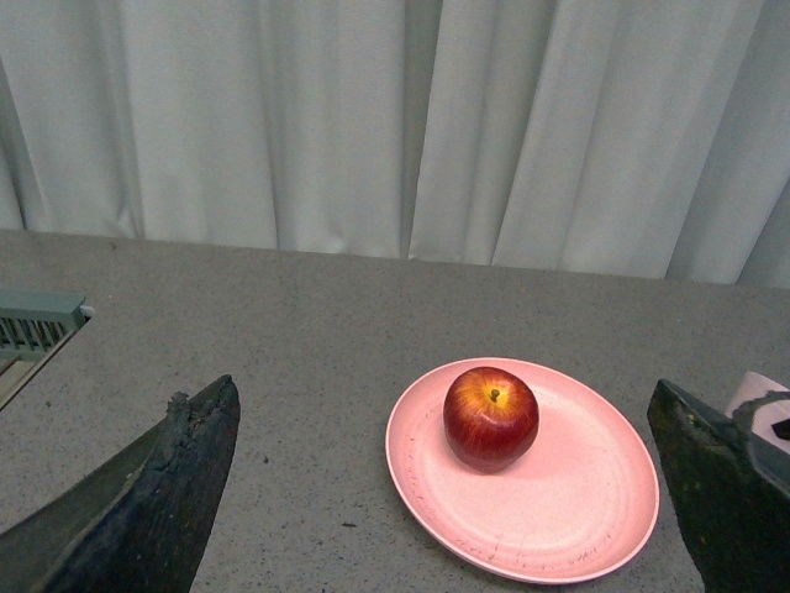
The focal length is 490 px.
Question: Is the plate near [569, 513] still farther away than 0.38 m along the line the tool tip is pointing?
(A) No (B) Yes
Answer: A

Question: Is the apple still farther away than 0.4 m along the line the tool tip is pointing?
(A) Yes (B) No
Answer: B

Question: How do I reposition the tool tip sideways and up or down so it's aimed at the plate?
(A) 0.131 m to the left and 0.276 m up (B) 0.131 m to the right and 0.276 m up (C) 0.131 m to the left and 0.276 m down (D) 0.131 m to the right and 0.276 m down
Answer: D

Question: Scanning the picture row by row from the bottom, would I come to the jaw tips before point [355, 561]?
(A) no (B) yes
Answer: A

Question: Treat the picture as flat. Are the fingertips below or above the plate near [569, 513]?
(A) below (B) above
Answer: B

